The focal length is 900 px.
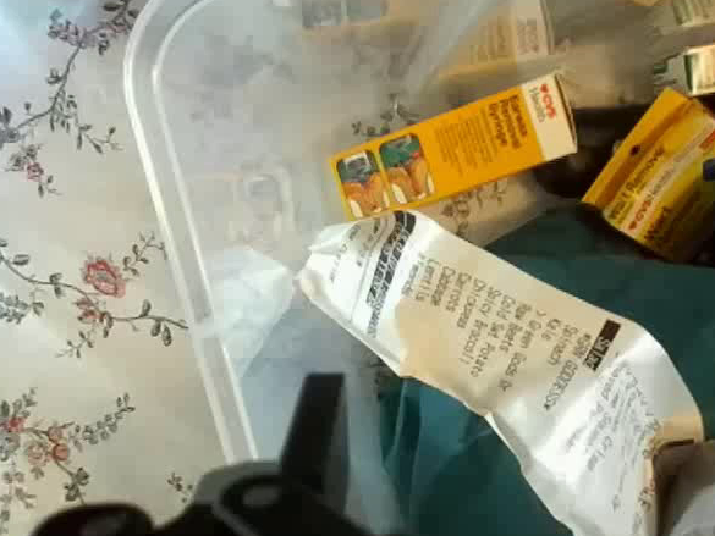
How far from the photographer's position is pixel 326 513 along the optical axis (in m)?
0.11

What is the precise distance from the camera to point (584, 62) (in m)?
0.52

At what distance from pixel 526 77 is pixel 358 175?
0.10 meters

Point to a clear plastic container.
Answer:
(164, 204)

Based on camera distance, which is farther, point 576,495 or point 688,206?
point 688,206

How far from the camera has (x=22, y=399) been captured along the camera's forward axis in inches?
21.82

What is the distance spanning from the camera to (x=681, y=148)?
49.2 centimetres

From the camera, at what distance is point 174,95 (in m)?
0.52

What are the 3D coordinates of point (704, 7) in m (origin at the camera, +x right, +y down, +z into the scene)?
(0.195, -0.146, 0.495)

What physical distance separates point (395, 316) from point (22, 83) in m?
0.30

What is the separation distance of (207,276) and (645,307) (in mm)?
285

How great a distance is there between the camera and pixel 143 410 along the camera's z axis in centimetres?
55.0

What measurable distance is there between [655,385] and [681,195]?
227 mm

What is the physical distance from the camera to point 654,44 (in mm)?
512

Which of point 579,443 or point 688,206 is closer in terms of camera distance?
point 579,443

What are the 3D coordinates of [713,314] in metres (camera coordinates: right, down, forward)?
(0.130, 0.017, 0.320)

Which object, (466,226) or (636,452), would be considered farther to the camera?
(466,226)

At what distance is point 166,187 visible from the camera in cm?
51.5
